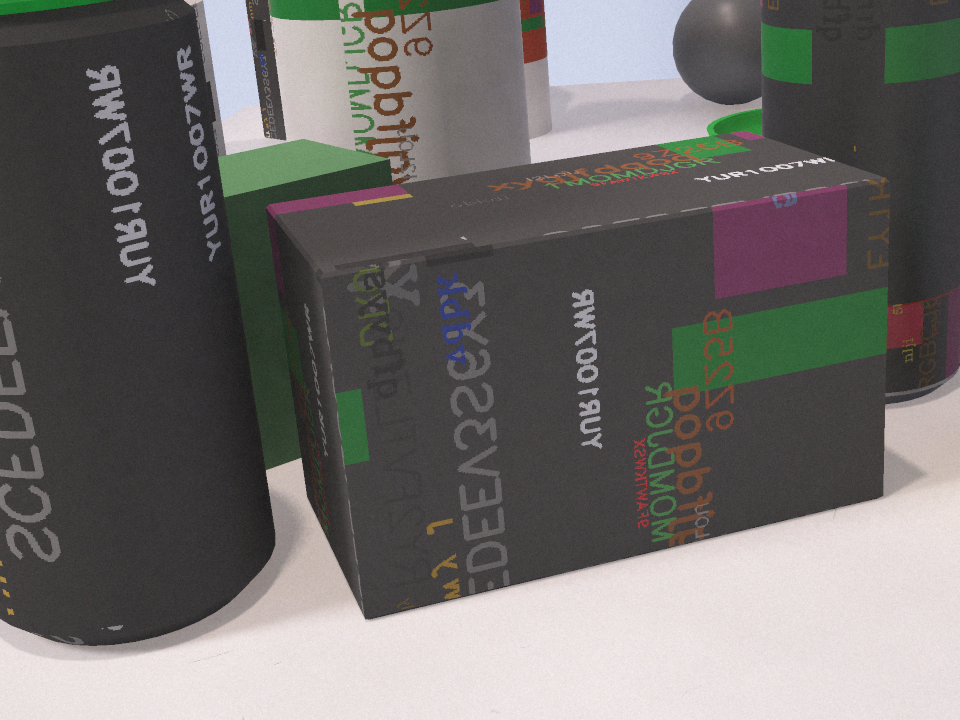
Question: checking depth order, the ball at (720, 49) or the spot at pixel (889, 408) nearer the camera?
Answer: The spot at pixel (889, 408)

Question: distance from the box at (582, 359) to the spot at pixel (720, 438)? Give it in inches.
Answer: Approx. 1.6 inches

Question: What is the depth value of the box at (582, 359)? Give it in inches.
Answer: Approx. 11.1 inches

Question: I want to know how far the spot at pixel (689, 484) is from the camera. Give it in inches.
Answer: Approx. 11.8 inches

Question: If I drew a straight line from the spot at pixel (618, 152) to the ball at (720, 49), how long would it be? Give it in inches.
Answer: Approx. 16.8 inches

